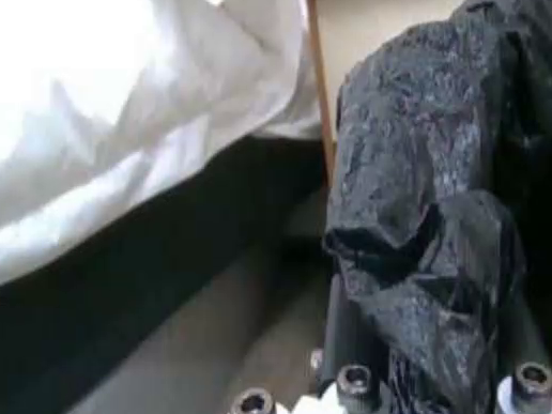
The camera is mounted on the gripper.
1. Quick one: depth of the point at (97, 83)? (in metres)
0.462 metres.
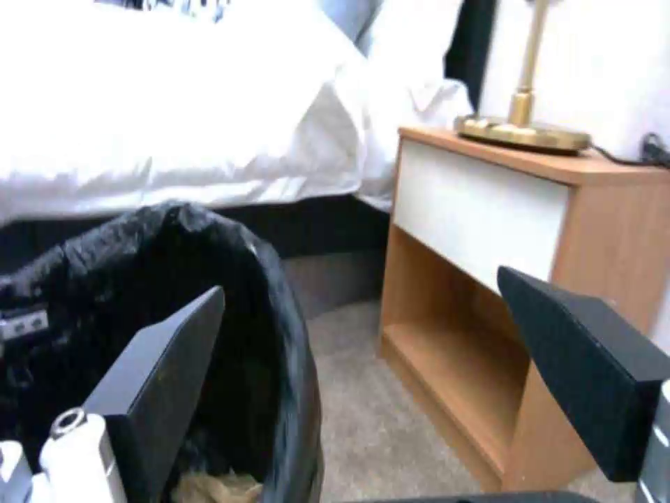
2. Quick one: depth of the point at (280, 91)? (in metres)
0.635 metres.
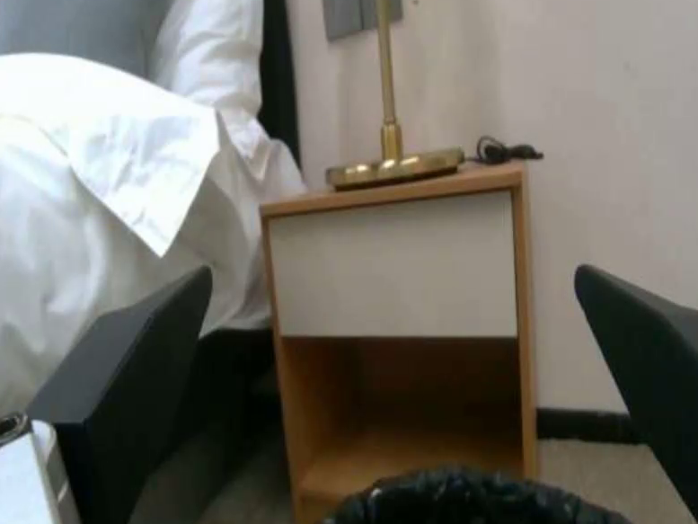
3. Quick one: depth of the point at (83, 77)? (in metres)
0.500 metres.
